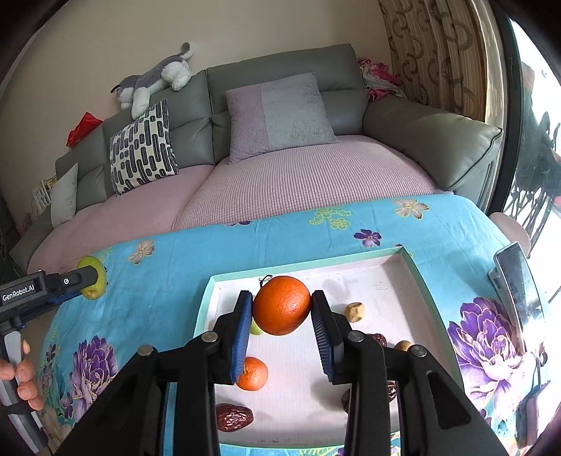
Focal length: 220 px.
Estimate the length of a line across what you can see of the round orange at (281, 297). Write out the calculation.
Real size ≈ 3.4 cm
Edges: (280, 335), (283, 275)
Apparent size = √((283 - 280)² + (335 - 275)²) = 60 px
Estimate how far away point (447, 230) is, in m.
0.311
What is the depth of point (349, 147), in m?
0.642
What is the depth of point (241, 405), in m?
0.185
